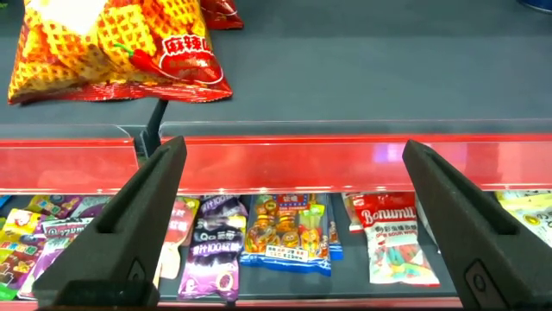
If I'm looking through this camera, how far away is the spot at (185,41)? 188mm
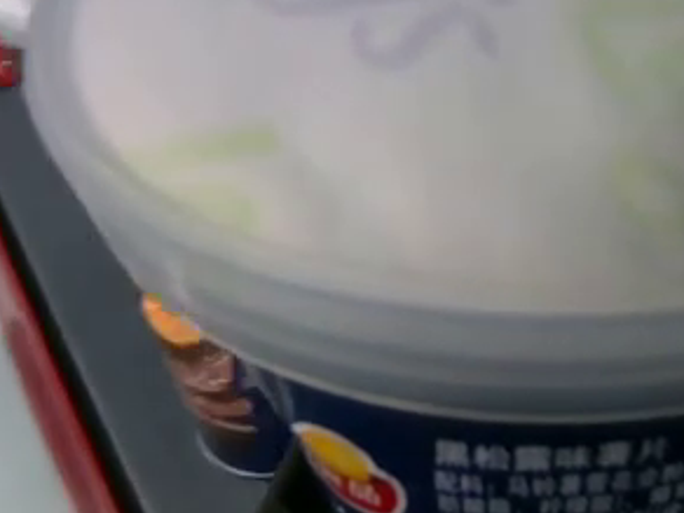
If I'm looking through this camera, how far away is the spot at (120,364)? 376mm
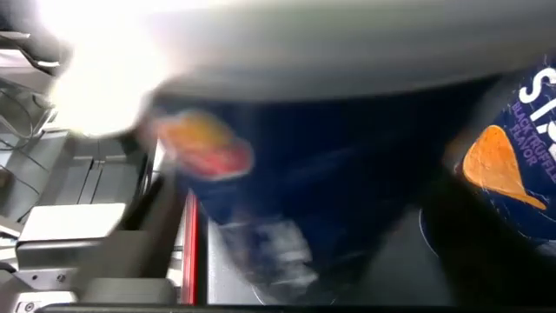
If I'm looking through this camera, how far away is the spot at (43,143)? 1429mm
